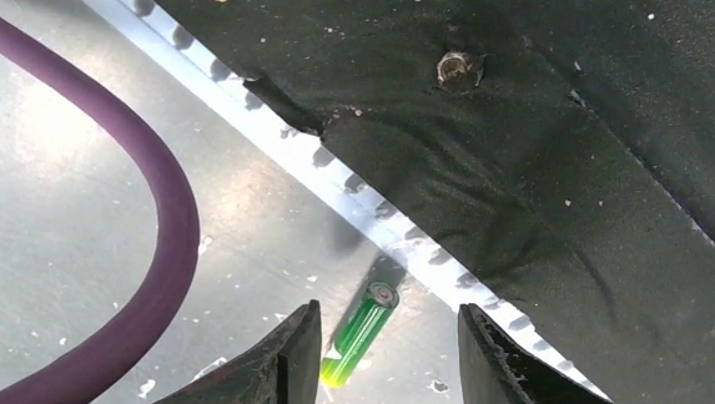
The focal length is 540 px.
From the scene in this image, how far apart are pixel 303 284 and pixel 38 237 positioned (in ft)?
0.301

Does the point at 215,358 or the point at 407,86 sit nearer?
the point at 407,86

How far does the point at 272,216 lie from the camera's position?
0.510 feet

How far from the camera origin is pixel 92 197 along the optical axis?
0.169 meters

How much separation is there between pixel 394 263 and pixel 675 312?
0.253ft

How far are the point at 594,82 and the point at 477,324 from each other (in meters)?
0.058

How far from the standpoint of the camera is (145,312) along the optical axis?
0.085 metres

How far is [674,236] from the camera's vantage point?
0.409ft

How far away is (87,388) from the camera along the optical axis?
76 millimetres

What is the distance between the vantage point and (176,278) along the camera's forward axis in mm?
90

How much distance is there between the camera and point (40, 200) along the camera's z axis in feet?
0.577

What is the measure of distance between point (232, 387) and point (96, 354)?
2.0 cm

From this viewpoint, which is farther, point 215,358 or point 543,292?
point 215,358

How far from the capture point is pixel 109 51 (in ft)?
0.462

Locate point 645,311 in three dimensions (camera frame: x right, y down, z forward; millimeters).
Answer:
(78, 29, 138)

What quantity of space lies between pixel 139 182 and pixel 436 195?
0.086 metres

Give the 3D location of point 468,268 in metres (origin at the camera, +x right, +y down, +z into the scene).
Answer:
(0.031, 0.018, 0.145)

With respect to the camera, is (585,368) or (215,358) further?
(215,358)

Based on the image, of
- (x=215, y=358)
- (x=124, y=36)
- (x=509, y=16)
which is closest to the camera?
(x=509, y=16)

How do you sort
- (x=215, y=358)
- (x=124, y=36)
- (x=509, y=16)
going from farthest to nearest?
1. (x=215, y=358)
2. (x=124, y=36)
3. (x=509, y=16)

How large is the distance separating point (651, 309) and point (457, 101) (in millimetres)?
78

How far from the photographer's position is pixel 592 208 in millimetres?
127

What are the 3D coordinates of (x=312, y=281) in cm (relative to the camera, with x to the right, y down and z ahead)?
(-1.3, 2.4, 16.6)
